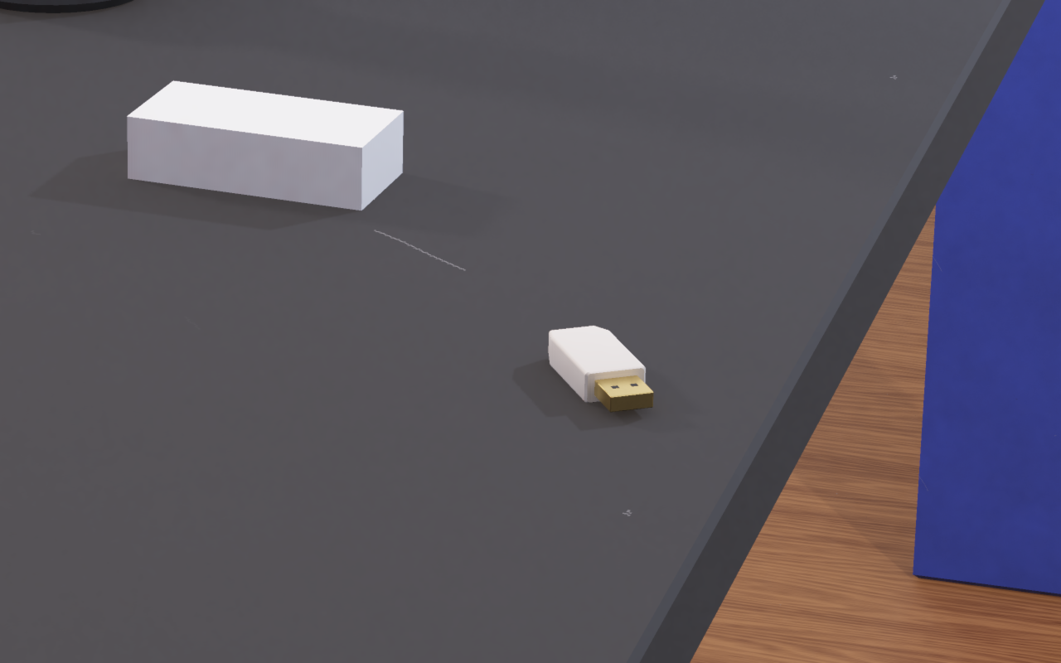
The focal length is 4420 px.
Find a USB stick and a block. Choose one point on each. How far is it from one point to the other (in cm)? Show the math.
USB stick: at (599, 368), depth ≈ 115.1 cm
Block: at (265, 145), depth ≈ 128.5 cm
Offset across the image ≈ 11.5 cm
Depth offset = 128.5 - 115.1 = 13.4 cm
Distance = √(offset across the image² + depth offset²) = √(11.5² + 13.4²) = 17.7 cm
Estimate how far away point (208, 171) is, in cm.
129.4
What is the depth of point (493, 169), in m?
1.319
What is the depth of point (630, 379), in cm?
115.0
